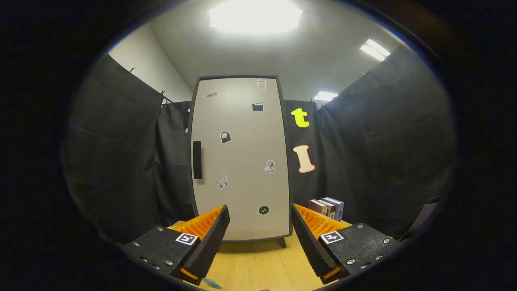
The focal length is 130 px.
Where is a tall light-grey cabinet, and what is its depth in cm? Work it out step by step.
Pixel: (241, 157)
Edge pixels: (191, 160), (287, 155)
Size in pixels = sqrt((287 - 191)^2 + (160 - 155)^2) = 96 px
Real size: about 31.9 cm
Depth = focal length * real size / size in pixels = 130 * 31.9 / 96 = 43.2 cm
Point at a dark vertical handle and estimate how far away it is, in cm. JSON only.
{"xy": [197, 160], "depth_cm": 38.9}
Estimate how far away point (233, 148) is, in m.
0.426
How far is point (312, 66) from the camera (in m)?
1.774
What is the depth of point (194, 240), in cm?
6.2
